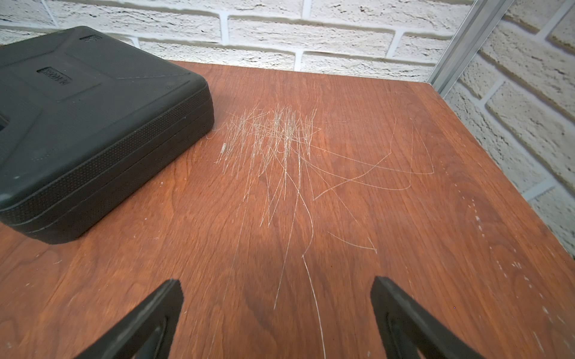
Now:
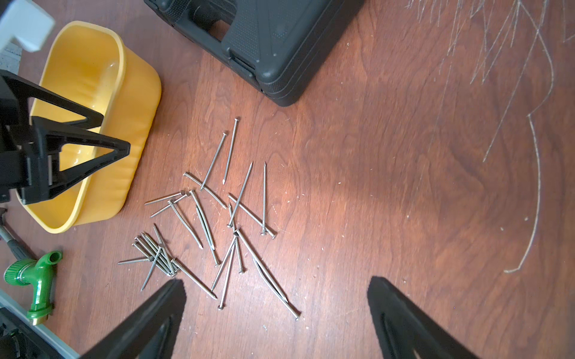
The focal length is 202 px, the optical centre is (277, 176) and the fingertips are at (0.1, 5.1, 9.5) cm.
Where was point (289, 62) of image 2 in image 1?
[40, 188]
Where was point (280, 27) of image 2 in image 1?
[39, 151]
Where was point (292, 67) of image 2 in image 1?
[49, 195]
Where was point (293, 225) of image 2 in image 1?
out of view
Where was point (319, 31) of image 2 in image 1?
[107, 164]
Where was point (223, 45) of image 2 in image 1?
out of view
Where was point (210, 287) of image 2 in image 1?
out of view
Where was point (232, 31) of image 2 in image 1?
out of view
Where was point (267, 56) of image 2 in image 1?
[5, 178]
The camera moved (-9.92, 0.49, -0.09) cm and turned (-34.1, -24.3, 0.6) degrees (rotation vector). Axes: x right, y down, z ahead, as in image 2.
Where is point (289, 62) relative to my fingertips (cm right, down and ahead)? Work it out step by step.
In image 1: (40, 188)
Lens distortion: small
With the camera's turn undone = (40, 188) rotated by (34.1, 24.3, -0.6) degrees = (166, 73)
Parallax in x = 166 - 289 = -123 px
Pixels from centre = 166 - 277 = -111 px
Depth = (focal length * move right - pixels from centre * move ahead) / parallax = (202 * (-9.92) - (-111) * (-0.09)) / (-123) = (-2003.84 - 9.99) / (-123) = -2013.83 / (-123) = 16.4 cm
Right of the camera ~ 1.0 cm
Down from the camera ~ -8.7 cm
Offset = (right, down, depth) - fingertips = (1.0, -8.7, 16.4) - (0.1, 5.1, 9.5) = (0.9, -13.8, 6.9) cm
If I closed now, would that point be between the fingertips? no
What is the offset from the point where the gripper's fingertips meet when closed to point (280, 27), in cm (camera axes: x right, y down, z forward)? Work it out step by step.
In image 1: (39, 151)
Lens distortion: small
With the camera's turn undone = (39, 151) rotated by (34.1, 24.3, -0.6) degrees = (151, 38)
Parallax in x = 151 - 280 = -129 px
Pixels from centre = 151 - 277 = -126 px
Depth = (focal length * move right - pixels from centre * move ahead) / parallax = (202 * (-9.92) - (-126) * (-0.09)) / (-129) = (-2003.84 - 11.34) / (-129) = -2015.18 / (-129) = 15.6 cm
Right of the camera ~ 0.2 cm
Down from the camera ~ -10.7 cm
Offset = (right, down, depth) - fingertips = (0.2, -10.7, 15.6) - (0.1, 5.1, 9.5) = (0.1, -15.8, 6.1) cm
If I closed now, would that point be between the fingertips? no
